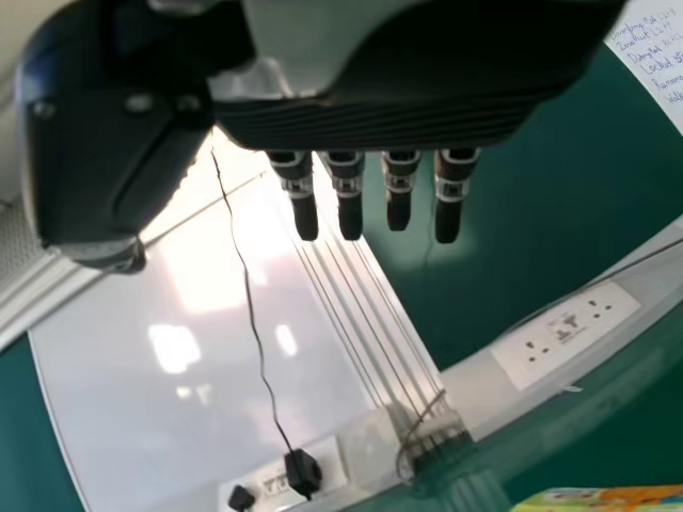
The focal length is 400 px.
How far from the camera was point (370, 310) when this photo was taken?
0.623 metres

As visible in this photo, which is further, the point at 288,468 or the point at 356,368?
the point at 356,368

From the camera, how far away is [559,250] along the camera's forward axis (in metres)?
0.597

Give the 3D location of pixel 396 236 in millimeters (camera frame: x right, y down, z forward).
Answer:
(41, -23, 645)

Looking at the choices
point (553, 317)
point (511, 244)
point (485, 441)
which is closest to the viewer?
point (485, 441)

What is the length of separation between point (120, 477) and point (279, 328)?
1.459 ft

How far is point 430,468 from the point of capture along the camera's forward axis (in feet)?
1.518

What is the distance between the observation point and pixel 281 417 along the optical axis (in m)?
0.596

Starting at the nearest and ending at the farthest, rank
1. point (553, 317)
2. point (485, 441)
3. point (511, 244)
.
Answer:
point (485, 441)
point (553, 317)
point (511, 244)

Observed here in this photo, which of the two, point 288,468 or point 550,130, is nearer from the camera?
point 288,468

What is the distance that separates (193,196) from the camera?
692 mm

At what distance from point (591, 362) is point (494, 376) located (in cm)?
13.3

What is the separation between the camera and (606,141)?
619mm

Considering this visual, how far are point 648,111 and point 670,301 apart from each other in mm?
383

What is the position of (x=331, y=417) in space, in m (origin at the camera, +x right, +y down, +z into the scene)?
(-0.063, 0.261, 0.589)

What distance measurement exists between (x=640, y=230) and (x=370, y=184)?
467mm

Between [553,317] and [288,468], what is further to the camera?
[553,317]

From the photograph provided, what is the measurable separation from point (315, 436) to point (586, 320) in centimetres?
44.0

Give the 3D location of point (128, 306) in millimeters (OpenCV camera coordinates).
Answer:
(-459, 106, 669)

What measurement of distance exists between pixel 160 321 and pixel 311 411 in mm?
318

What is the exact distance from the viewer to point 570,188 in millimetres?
612

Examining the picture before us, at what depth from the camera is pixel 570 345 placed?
488mm

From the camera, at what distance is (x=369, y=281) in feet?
2.083
